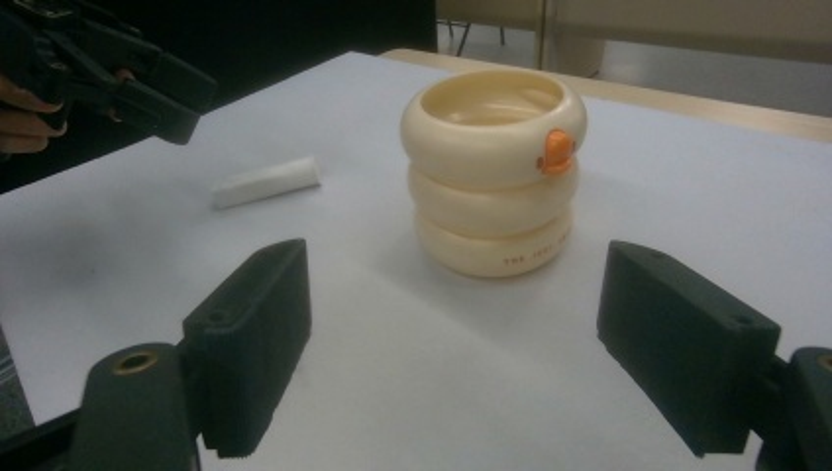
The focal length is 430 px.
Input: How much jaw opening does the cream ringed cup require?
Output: 0.093m
